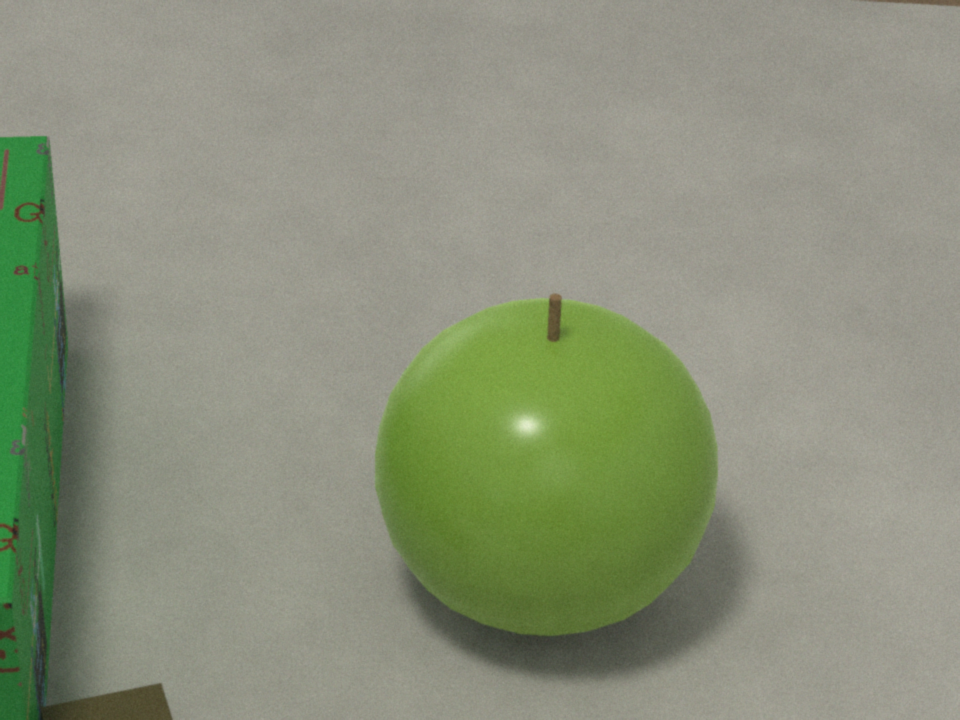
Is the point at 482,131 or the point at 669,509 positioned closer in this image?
the point at 669,509

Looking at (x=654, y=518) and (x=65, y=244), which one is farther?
(x=65, y=244)

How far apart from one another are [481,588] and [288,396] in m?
0.112

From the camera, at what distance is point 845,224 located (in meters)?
0.647

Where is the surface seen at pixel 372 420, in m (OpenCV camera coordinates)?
(-0.025, 0.014, 0.573)

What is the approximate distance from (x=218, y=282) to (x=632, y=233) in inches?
4.35

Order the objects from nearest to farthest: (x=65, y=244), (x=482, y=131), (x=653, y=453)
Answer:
1. (x=653, y=453)
2. (x=65, y=244)
3. (x=482, y=131)

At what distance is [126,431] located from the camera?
56.7 cm

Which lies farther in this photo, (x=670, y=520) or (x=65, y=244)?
(x=65, y=244)

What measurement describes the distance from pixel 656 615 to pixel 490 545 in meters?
0.059

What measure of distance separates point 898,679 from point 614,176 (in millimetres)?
202

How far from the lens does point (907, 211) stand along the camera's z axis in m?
0.653

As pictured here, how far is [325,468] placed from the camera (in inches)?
21.97

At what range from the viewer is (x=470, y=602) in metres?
0.490

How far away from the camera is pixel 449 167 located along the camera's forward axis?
0.665m

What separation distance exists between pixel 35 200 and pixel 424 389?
0.107 meters

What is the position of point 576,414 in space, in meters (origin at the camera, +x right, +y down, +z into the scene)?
(0.019, 0.011, 0.476)

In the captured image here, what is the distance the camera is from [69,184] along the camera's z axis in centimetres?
65.3

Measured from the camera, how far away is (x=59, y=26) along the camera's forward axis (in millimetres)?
723

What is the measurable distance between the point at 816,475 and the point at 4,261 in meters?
0.191

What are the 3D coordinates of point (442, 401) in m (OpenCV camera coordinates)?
(-0.007, 0.008, 0.484)

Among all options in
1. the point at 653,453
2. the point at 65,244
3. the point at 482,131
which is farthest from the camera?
the point at 482,131

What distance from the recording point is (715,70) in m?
0.712
